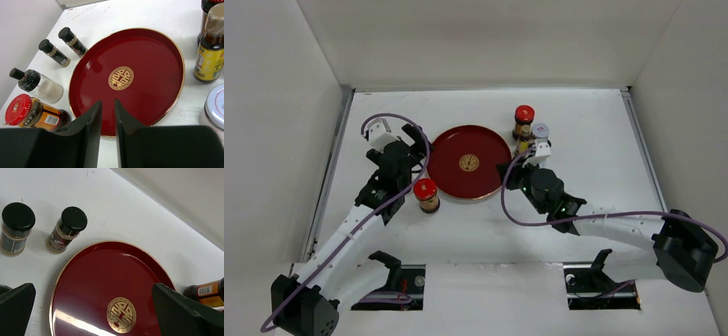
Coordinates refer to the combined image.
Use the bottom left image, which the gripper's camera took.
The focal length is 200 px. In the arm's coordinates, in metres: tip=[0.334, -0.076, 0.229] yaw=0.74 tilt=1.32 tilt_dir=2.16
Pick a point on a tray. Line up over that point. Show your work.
Tray: pixel (93, 288)
Spot straight below the gripper: (30, 320)
Offset right in the picture ≈ 0.110 m
Offset up in the picture ≈ 0.067 m
Picture right, in the arm's axes = (cos(yaw), sin(yaw)) = (cos(0.74), sin(0.74)) = (0.738, 0.674)
Picture up, in the arm's axes = (-sin(yaw), cos(yaw)) = (-0.674, 0.738)
Move = offset right × picture right + offset up × picture up = 0.110 × (0.738, 0.674) + 0.067 × (-0.674, 0.738) = (0.036, 0.124) m
Goal = tip + move = (0.334, -0.076) + (0.036, 0.124) = (0.370, 0.048) m
Distance to move = √(0.036² + 0.124²) = 0.129 m
Lined up already (within 0.02 m)? 0.129 ≥ 0.02, so no
